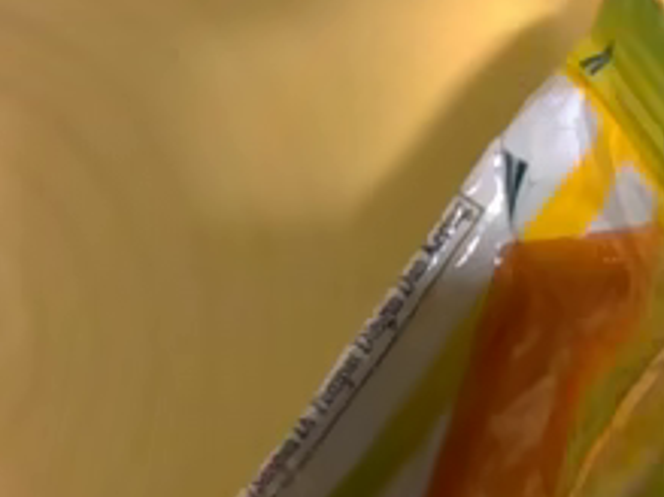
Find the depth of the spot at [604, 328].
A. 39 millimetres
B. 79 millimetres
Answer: B. 79 millimetres
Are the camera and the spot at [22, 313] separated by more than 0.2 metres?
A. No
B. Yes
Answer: A. No
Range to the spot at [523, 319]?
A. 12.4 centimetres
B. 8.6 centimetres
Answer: B. 8.6 centimetres
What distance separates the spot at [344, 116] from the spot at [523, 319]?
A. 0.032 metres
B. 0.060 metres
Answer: A. 0.032 metres
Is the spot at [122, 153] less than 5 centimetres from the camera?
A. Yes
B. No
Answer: B. No
